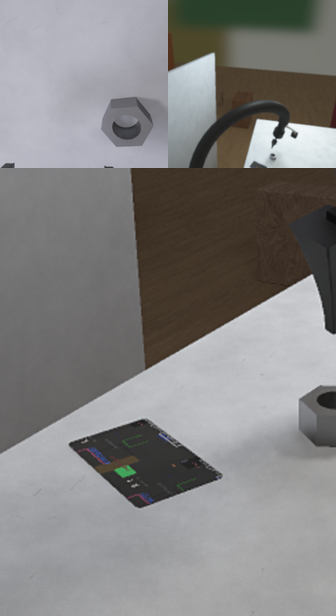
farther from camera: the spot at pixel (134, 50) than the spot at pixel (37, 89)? No.
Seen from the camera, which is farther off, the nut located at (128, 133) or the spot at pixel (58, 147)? The spot at pixel (58, 147).
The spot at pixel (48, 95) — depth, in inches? 7.9 inches.
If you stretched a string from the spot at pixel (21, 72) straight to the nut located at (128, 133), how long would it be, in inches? 4.6 inches.
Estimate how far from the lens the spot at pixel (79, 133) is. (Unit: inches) 8.3 inches.
